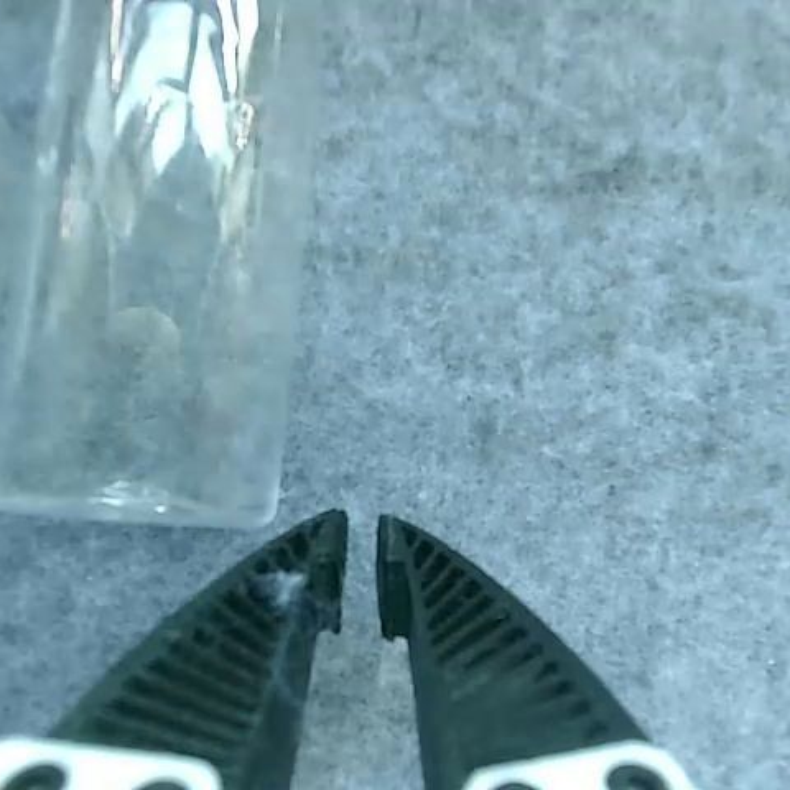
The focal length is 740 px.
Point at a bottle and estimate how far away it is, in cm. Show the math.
Pixel: (140, 390)
Opposite edges: (35, 243), (297, 271)
Apparent size = √((297 - 35)² + (271 - 243)²) = 263 px
Actual size ≈ 4.7 cm
Depth = focal length · actual size / apparent size = 740 · 4.7 / 263 = 13.2 cm
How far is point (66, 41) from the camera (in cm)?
13.9
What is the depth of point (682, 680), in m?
0.135
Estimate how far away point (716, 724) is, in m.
0.135
